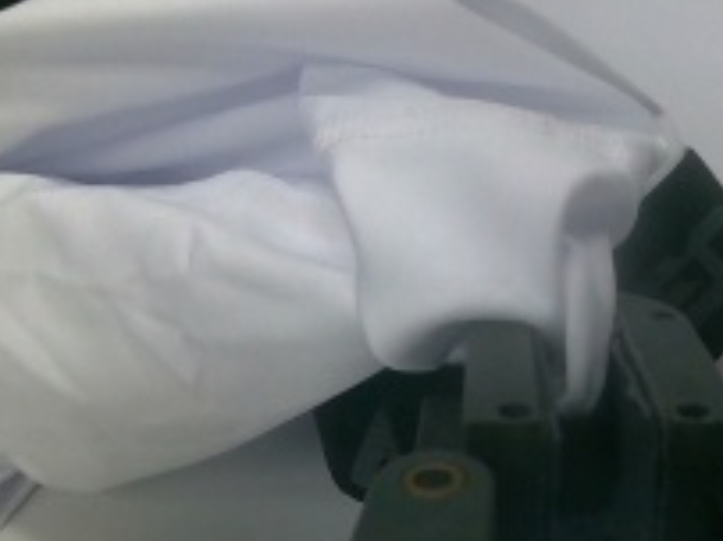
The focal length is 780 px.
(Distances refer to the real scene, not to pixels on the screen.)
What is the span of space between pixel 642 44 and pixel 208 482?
22.5 centimetres

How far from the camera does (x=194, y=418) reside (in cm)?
15.2

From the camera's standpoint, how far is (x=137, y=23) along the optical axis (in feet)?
0.514

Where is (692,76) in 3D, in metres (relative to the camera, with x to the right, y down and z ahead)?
(0.119, -0.071, 0.267)

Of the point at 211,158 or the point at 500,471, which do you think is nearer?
the point at 500,471

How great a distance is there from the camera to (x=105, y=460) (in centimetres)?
16.1

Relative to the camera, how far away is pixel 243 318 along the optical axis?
0.416 feet

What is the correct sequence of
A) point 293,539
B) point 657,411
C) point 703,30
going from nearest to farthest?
point 657,411, point 293,539, point 703,30

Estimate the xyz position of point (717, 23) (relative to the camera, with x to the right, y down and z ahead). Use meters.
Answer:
(0.139, -0.098, 0.289)

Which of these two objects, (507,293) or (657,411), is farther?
(507,293)

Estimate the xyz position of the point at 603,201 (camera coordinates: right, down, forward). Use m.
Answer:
(0.035, -0.010, 0.109)

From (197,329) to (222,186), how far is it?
0.028 metres

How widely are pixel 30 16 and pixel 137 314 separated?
0.214ft

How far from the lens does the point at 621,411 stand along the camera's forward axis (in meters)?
0.084

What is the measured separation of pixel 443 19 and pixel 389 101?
16 millimetres

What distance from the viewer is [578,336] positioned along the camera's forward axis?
0.306 ft

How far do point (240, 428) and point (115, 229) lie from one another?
0.140 feet

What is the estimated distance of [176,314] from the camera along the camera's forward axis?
13.3 cm

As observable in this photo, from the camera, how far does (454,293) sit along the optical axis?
10.0cm

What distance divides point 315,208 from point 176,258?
24mm

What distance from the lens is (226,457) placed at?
0.661ft

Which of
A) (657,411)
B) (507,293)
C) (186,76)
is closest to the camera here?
(657,411)

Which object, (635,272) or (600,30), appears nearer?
(635,272)
